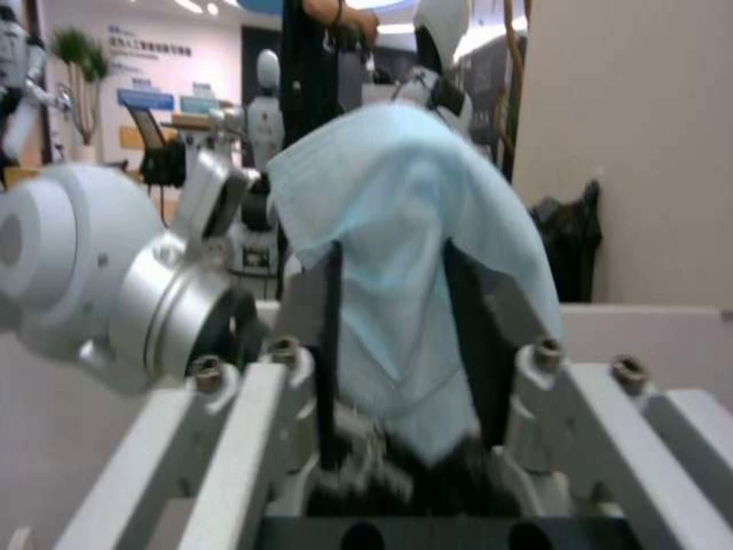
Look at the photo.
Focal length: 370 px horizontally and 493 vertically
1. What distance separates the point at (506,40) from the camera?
Around 230.7 centimetres.
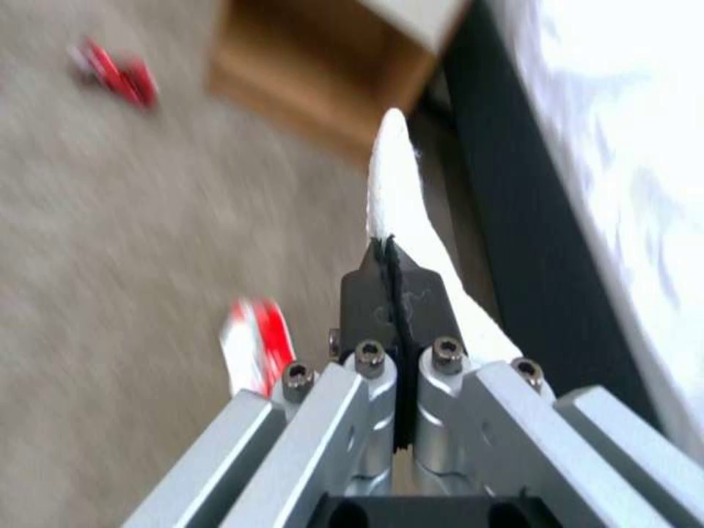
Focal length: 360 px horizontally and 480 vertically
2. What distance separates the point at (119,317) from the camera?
Around 50.0 centimetres.
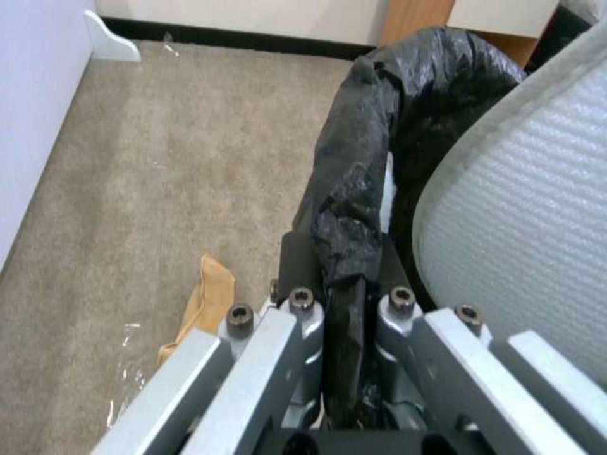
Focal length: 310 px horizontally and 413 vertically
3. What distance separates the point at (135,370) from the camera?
Around 53.0 centimetres.
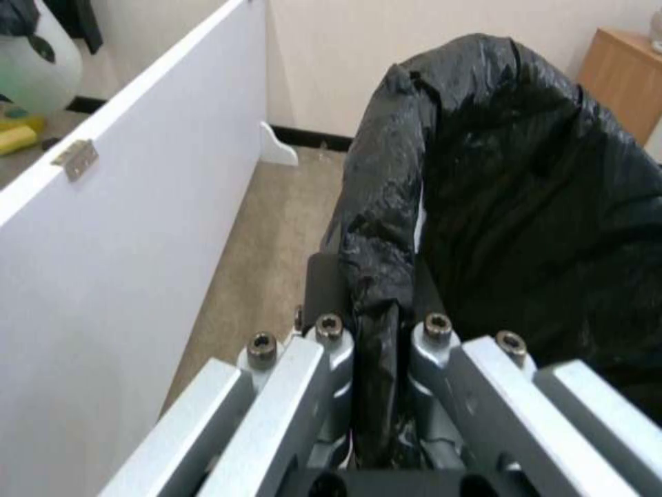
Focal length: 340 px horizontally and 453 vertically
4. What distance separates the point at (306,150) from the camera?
Around 126.4 centimetres.
